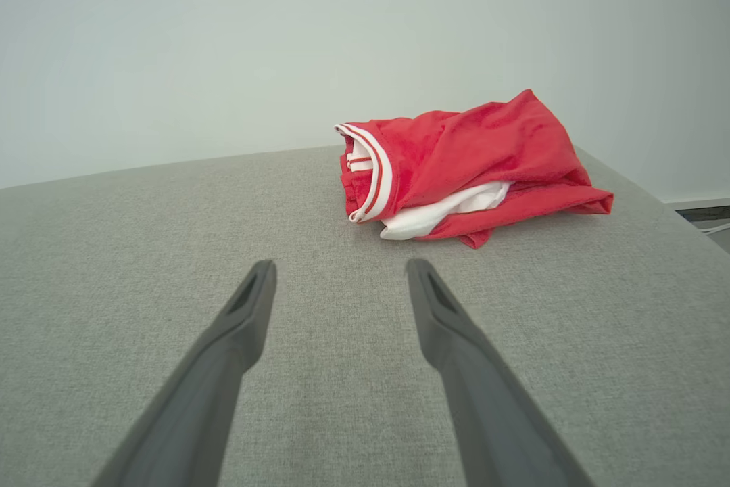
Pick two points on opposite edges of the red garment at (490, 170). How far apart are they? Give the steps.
Actual size ≈ 18.4 cm
Edges: (346, 197), (575, 155)
Size in the image = √((575 − 346)² + (197 − 155)²) = 233 px
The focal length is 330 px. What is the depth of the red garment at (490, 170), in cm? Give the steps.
Depth = focal length × actual size ÷ size in the image = 330 × 18.4 ÷ 233 = 26.1 cm
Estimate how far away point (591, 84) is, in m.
0.535
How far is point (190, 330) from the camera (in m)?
0.231
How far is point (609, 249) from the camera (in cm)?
24.6
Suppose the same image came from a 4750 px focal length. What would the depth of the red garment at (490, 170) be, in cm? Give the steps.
Depth = focal length × actual size ÷ size in the image = 4750 × 18.4 ÷ 233 = 375.1 cm
